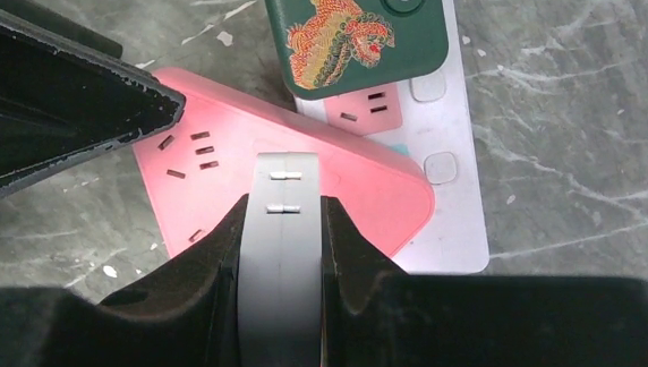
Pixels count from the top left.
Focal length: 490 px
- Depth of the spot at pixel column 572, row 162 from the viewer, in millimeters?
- About 276 mm from the camera.
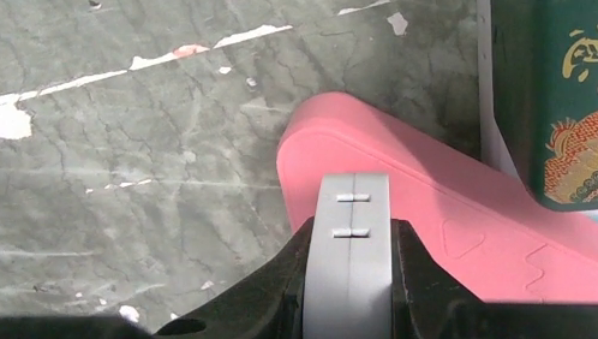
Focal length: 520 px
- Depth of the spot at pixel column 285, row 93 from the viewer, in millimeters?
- About 180 mm from the camera.
